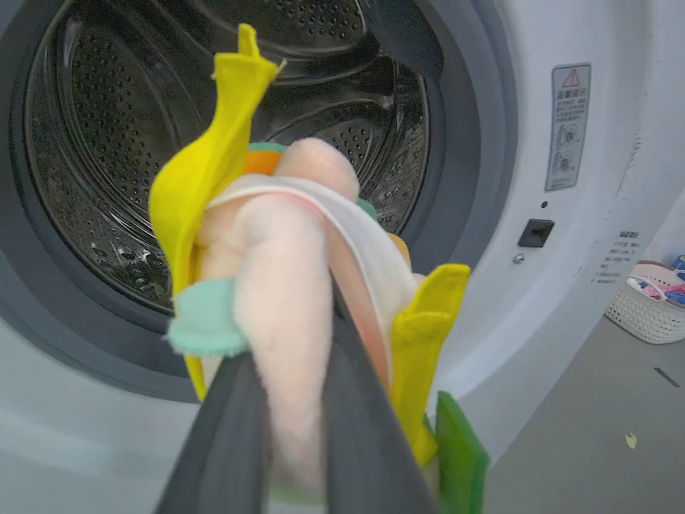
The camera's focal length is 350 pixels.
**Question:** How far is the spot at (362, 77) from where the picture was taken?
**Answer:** 54.5 centimetres

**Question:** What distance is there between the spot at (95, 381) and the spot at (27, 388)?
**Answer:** 4.6 centimetres

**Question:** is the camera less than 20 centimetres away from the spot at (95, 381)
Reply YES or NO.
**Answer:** NO

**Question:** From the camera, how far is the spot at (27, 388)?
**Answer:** 22.1 centimetres

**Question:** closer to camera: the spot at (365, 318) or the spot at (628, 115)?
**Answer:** The spot at (365, 318)

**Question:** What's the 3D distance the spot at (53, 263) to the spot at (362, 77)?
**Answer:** 49.1 centimetres

